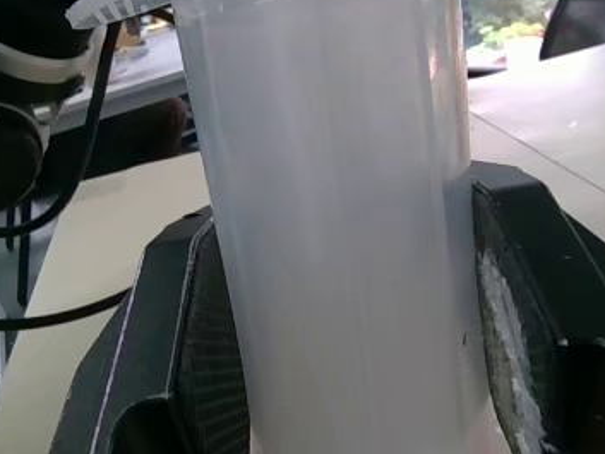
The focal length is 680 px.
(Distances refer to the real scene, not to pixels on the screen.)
Determine the distance from the point at column 293, row 29 to the point at column 405, row 367. Tell me briefly. Answer: roughly 42 millimetres
Work out how far the point at column 484, row 84 is from the camera's viewpoint. Tell me briefly. Answer: About 718 millimetres from the camera.
How far away does the point at column 293, row 29 sit from the point where this was shot? Answer in a sentence. Answer: I'd estimate 71 millimetres.
How far is the point at column 280, row 7 from me, looking through this camera? Tell me briefly. Answer: Close to 70 millimetres.
Is the point at column 437, row 396 out past 100 millimetres from the camera? True or false? Answer: false
What's the distance to the point at column 235, row 197 from the camera position? Answer in a sentence. Answer: That's 80 millimetres.
Could you work out the distance between the point at column 484, row 84 and the point at column 437, row 396? Tell me briefly. Answer: About 679 millimetres, straight-line.
